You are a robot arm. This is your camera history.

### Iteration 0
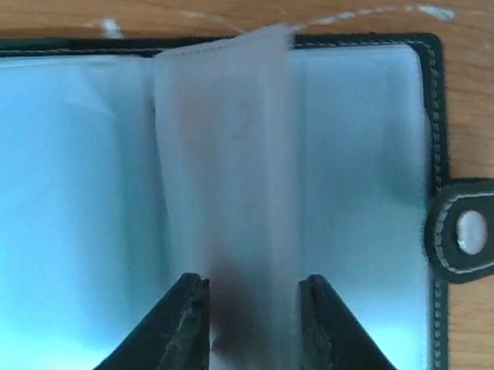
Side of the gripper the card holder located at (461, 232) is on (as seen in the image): right
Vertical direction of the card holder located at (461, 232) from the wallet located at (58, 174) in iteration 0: down

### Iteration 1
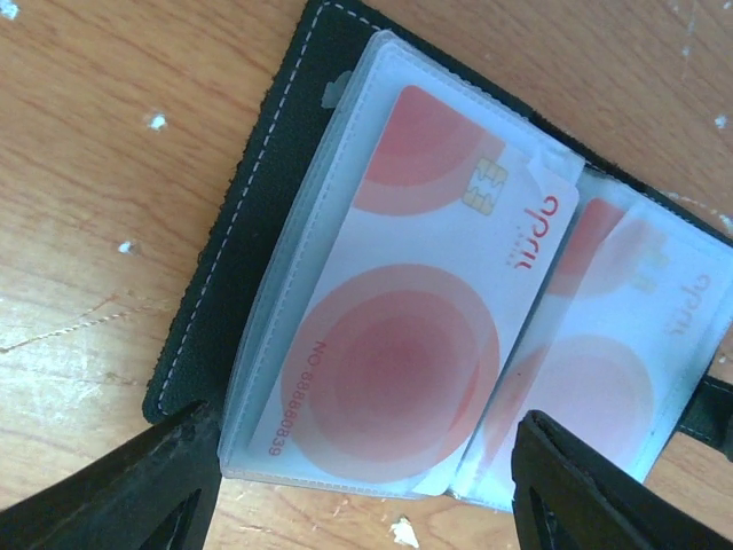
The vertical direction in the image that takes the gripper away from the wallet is down.
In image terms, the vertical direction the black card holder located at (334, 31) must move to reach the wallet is down.
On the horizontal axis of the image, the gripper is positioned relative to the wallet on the left.
